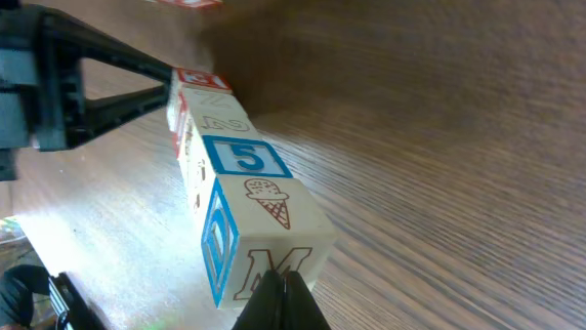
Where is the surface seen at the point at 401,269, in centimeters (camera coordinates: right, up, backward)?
(4.9, -4.8, -15.4)

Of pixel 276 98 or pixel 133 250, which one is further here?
pixel 133 250

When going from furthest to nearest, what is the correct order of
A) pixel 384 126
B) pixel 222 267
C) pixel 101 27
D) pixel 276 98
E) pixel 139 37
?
pixel 101 27, pixel 139 37, pixel 276 98, pixel 384 126, pixel 222 267

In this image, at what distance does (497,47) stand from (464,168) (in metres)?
0.045

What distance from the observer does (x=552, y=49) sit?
0.358 ft

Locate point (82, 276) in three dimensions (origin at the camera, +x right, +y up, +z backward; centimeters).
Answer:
(-31.0, -16.4, -47.4)

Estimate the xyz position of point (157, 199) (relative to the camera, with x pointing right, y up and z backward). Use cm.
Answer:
(-12.1, -3.1, -29.1)

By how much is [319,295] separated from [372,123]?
0.102 m

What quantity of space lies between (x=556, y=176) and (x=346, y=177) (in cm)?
8.0

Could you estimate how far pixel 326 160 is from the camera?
0.171 metres

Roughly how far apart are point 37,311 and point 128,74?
1833 millimetres

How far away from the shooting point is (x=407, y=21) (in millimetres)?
136

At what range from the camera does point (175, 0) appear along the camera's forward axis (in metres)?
0.193

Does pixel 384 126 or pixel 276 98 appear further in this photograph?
pixel 276 98

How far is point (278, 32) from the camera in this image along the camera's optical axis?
17.8 centimetres

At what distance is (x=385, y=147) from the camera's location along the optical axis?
15.0 centimetres

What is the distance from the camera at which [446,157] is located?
0.134 m

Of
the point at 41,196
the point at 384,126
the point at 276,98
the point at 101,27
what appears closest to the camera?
the point at 384,126

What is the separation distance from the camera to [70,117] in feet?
0.568

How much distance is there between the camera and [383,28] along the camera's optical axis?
0.142m

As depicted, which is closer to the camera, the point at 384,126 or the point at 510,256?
the point at 510,256

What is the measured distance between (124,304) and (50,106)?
306 mm

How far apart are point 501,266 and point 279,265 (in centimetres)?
9.0
